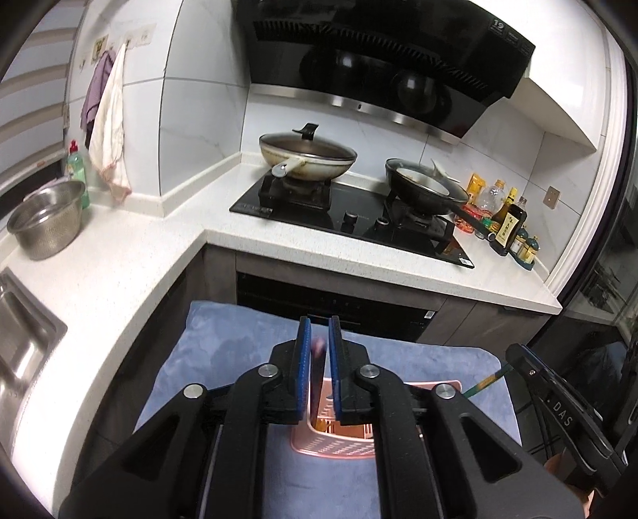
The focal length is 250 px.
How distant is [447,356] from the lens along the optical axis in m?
0.448

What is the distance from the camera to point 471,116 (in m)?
0.690

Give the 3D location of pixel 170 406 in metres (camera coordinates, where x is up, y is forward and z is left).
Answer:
(-0.042, 0.052, 0.043)

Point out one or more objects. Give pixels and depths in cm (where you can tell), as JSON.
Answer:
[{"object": "white L-shaped counter", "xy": [119, 255], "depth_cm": 39.4}, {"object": "black pan", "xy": [422, 187], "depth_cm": 66.4}, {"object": "steel bowl", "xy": [46, 220]}, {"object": "sink", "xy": [20, 335]}, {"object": "dark red chopstick", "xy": [316, 383]}, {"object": "pink slotted utensil holder", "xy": [339, 443], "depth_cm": 20.0}]

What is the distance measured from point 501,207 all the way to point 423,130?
1.654 feet

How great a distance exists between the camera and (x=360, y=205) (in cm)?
85.7

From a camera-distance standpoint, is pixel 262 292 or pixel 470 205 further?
pixel 470 205

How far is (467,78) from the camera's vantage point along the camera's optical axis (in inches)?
20.60

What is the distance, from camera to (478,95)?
23.12 inches

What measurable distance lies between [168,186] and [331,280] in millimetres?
501

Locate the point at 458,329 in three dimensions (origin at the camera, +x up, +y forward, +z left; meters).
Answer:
(-0.236, 0.710, -0.467)

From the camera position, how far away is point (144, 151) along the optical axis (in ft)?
1.456

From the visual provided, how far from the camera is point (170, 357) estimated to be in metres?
0.328

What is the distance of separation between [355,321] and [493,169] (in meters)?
0.997

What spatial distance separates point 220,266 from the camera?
62.4 centimetres

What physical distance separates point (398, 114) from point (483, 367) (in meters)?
0.897

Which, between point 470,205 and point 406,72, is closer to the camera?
point 406,72

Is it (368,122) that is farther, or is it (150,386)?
(368,122)
